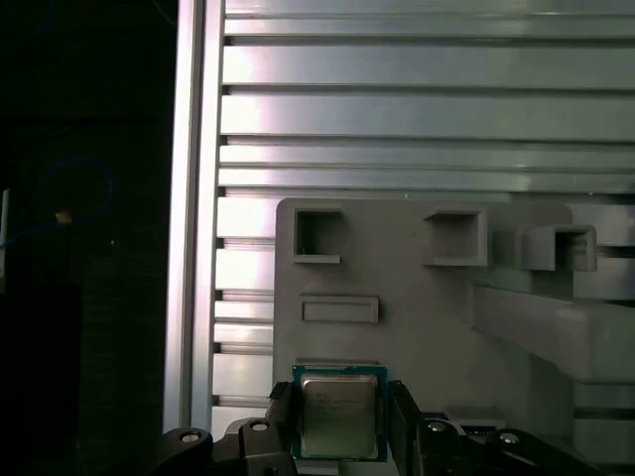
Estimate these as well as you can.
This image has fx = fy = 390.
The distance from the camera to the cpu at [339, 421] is 14.6 centimetres.
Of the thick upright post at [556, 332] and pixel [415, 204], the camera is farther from pixel [415, 204].
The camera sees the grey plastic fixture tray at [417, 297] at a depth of 28.6 centimetres.
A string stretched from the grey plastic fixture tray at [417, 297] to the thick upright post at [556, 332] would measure 12.7 centimetres.
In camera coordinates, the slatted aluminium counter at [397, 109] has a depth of 30.0 centimetres.
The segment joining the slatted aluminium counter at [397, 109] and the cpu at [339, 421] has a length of 23.5 centimetres.
